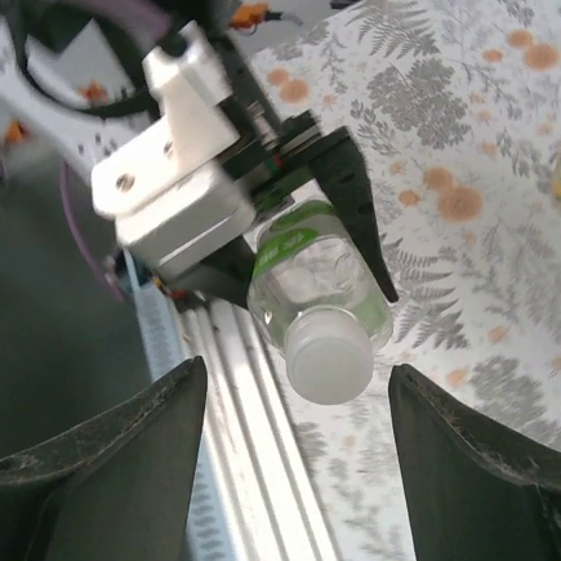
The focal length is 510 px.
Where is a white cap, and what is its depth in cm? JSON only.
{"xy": [328, 348], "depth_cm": 18.3}
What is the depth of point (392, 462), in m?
0.472
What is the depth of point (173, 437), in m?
0.111
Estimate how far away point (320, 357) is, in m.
0.184
